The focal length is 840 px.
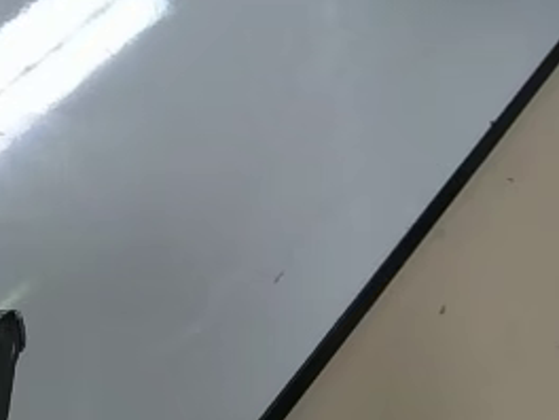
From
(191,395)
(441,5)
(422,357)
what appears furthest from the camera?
(441,5)

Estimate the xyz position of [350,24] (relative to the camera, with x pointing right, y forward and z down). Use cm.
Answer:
(1.8, 21.9, -4.7)

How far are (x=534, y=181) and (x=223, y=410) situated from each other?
0.11 metres

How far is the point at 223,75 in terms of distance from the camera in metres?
0.20

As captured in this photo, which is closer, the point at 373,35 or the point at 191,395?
the point at 191,395

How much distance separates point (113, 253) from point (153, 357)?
24 millimetres

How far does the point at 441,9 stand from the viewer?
0.773 feet

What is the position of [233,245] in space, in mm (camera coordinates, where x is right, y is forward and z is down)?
(-10, 189, 8)

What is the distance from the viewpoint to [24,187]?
0.17m

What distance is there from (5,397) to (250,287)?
0.09m

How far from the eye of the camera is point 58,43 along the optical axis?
17.8cm

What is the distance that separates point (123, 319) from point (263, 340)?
3.3cm

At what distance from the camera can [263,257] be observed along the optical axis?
19.2 cm

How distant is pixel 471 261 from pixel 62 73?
0.365 ft

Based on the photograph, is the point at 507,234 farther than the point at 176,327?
Yes

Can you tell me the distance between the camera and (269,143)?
19.9cm

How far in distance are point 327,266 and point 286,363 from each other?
0.085 ft

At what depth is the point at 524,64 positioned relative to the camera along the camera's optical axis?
0.811 ft

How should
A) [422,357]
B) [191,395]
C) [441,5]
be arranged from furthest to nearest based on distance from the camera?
[441,5] > [422,357] > [191,395]

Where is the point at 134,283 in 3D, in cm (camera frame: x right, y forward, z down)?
(-3.1, 17.5, 1.6)

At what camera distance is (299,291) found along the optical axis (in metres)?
0.20

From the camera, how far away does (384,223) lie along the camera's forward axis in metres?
0.21

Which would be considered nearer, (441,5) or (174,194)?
(174,194)
